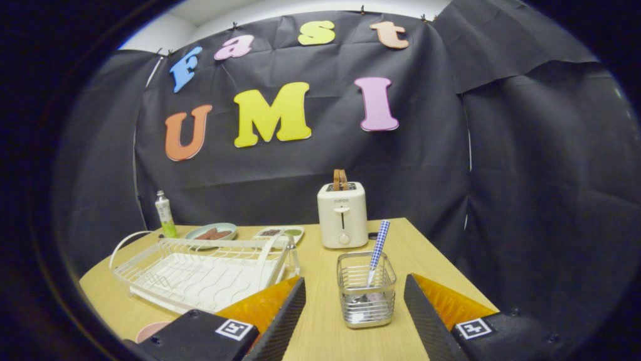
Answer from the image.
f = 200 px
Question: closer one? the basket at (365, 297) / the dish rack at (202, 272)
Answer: basket

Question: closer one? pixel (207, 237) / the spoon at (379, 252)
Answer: spoon at (379, 252)

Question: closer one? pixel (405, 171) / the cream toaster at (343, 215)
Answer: cream toaster at (343, 215)

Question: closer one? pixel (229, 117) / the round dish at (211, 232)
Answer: round dish at (211, 232)

